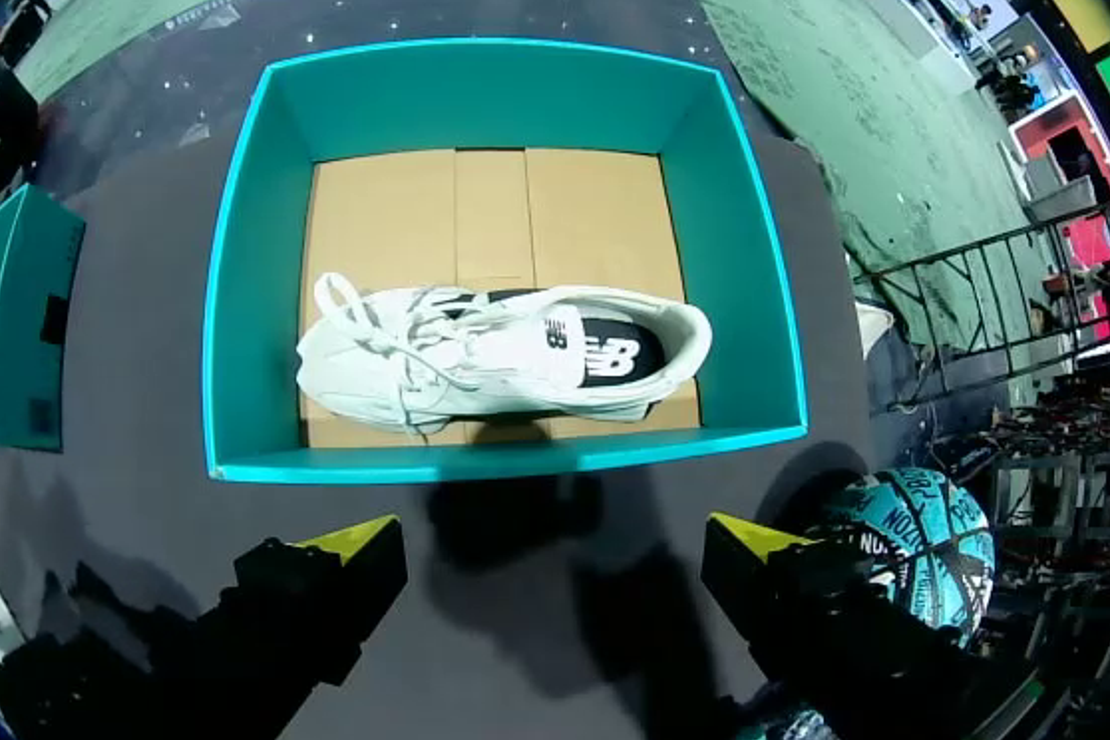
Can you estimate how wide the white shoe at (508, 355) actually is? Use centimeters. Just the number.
7.5
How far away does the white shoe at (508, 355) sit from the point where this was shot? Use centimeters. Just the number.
24.5
